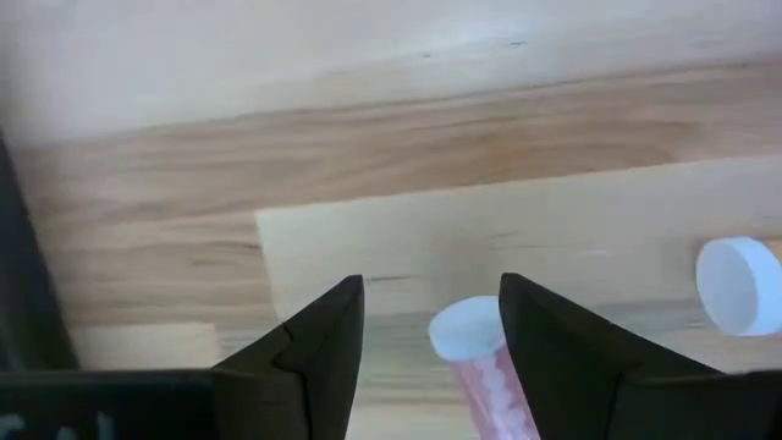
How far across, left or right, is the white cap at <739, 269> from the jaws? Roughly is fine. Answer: 8 centimeters right
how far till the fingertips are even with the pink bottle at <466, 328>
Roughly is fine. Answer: 2 centimeters
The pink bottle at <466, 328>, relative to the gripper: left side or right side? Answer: right
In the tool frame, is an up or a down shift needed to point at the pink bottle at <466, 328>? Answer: down
